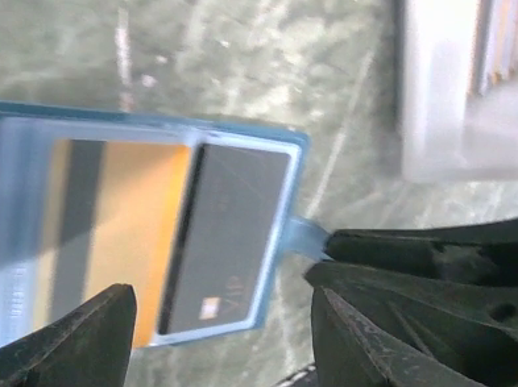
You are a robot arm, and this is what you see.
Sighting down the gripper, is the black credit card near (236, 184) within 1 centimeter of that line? no
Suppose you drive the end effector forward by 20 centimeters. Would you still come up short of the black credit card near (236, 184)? no
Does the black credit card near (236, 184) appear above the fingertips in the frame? yes
